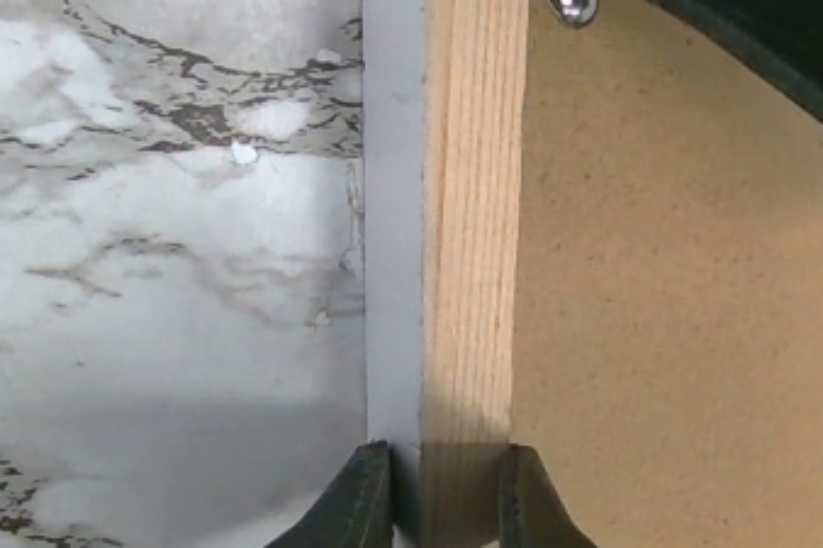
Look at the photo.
lateral delta fingertips to the marble near (35, 200)
I need it in centimetres. Roughly is fine. Leave out the unit. Use signs: + is left.
5
Say the depth of the marble near (35, 200). I need it in centimetres. Roughly is fine. Leave out the unit.
12
